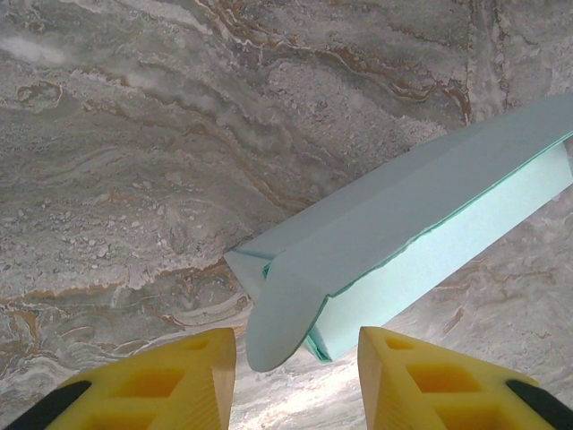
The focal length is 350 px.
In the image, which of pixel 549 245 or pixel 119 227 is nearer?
pixel 119 227

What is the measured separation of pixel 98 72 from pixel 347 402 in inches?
10.14

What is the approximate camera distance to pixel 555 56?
31.6cm

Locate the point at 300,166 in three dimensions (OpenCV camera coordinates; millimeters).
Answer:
(6, -33, 235)

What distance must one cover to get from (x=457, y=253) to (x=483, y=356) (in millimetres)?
175

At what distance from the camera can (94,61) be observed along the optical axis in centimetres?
20.3

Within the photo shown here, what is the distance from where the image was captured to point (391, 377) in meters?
0.064

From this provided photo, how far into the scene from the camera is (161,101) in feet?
0.698

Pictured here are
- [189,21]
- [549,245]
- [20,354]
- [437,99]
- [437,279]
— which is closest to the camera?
[437,279]

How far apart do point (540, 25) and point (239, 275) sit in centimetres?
34.7

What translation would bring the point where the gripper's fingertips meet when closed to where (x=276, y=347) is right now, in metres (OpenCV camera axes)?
(-0.005, 0.000, 0.001)

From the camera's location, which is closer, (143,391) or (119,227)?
(143,391)

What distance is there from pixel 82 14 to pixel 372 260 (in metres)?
0.223

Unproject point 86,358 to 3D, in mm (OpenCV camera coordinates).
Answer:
(-111, 78, 189)

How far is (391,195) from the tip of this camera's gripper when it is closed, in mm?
68

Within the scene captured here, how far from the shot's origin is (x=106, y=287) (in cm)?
19.5

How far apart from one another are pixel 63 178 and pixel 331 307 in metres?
0.167

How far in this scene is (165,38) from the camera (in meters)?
0.217

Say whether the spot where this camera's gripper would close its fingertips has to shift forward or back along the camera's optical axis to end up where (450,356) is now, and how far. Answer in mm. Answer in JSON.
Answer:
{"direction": "back", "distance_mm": 21}

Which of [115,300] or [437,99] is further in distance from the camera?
[437,99]

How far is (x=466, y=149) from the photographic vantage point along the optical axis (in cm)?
13.9

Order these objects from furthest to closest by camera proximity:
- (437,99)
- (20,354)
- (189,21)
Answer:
(437,99) > (189,21) > (20,354)

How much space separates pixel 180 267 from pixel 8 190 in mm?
99

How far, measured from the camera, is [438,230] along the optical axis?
0.136m

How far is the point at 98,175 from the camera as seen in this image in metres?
0.199

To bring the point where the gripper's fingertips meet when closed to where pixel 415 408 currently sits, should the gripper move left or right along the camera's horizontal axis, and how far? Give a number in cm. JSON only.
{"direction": "right", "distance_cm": 1.9}

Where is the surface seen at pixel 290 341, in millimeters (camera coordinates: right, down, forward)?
(0, 32, 89)
